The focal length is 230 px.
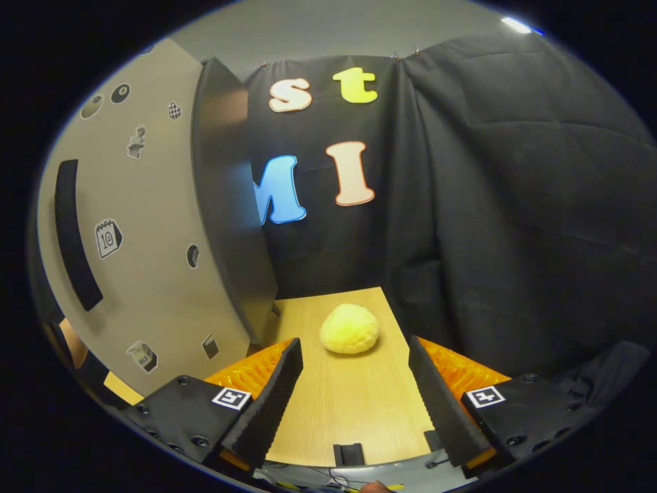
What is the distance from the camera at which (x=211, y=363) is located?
286mm

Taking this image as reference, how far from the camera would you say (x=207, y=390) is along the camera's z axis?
64mm

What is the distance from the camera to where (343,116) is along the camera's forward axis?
840 millimetres

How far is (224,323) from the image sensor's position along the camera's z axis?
38.7 cm

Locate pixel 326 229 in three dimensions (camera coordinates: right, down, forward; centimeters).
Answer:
(-0.8, -8.0, 91.4)

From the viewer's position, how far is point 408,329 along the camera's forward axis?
964mm

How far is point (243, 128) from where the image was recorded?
0.611 meters

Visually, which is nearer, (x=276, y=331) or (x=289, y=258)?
(x=276, y=331)

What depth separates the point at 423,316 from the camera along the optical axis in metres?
0.919

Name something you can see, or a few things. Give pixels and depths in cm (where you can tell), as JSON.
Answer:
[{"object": "wooden table", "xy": [353, 411], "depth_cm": 32.4}, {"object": "cabinet door", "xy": [148, 274]}]

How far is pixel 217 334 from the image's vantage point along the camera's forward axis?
13.69 inches

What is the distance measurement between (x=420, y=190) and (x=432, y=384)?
89.9 centimetres

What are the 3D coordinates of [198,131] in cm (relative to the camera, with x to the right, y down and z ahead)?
(-27.0, -25.9, 32.2)

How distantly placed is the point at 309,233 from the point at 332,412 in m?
0.739

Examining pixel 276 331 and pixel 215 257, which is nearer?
pixel 215 257

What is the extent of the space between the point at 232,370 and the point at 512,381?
0.464 feet

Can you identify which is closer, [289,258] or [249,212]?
[249,212]

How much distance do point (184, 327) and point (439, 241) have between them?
35.76 inches
